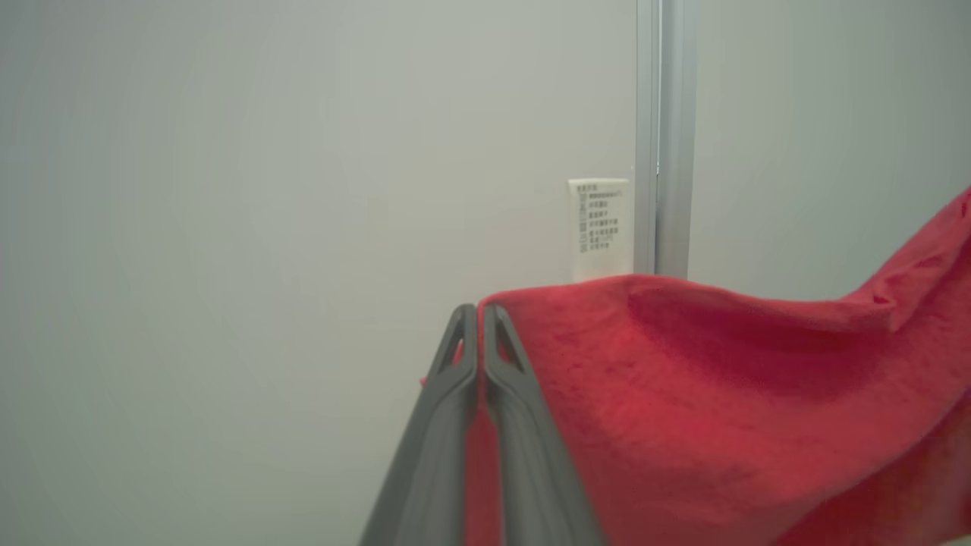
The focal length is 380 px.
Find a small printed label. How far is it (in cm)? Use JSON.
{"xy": [599, 228], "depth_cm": 43.1}
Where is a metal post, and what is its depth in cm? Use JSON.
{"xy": [665, 136], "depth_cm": 43.2}
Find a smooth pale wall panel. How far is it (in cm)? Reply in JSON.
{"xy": [228, 228], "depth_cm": 37.5}
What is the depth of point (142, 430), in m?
0.391
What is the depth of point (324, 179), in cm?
38.1
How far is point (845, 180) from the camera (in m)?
0.460
